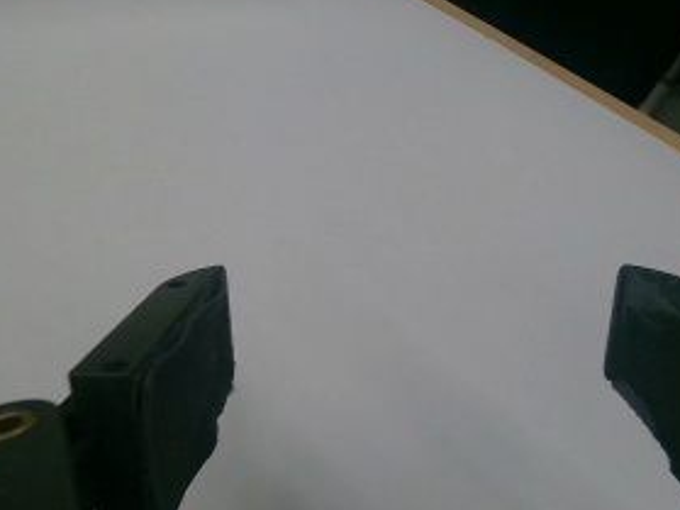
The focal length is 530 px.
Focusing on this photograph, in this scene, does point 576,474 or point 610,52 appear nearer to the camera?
point 576,474

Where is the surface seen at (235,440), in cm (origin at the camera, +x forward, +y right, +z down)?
(14.1, -2.7, 4.9)

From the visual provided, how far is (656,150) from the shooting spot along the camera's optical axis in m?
0.35

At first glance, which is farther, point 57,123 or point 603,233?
point 603,233

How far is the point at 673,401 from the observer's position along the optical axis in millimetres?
78

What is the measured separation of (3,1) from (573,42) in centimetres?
175.9

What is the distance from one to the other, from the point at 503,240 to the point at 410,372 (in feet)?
0.30

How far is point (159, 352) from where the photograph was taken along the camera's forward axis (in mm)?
70

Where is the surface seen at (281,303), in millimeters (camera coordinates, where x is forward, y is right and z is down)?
(177, -19, 16)

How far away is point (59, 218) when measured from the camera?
0.18 metres

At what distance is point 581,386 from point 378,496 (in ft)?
0.29

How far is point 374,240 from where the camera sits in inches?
8.34

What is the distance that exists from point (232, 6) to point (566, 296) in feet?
0.88

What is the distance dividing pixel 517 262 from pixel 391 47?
201 mm

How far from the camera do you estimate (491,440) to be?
0.16 m

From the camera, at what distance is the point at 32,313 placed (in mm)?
153

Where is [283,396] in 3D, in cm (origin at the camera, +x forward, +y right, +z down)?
(15.3, -1.6, 4.1)

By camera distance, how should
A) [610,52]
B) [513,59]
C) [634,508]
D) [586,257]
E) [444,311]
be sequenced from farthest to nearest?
[610,52] > [513,59] > [586,257] > [444,311] > [634,508]

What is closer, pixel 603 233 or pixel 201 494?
pixel 201 494

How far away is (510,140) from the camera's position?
305 mm

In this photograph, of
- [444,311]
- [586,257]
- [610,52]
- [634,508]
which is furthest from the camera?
[610,52]

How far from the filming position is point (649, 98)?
5.025 ft

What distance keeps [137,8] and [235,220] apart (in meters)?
0.18
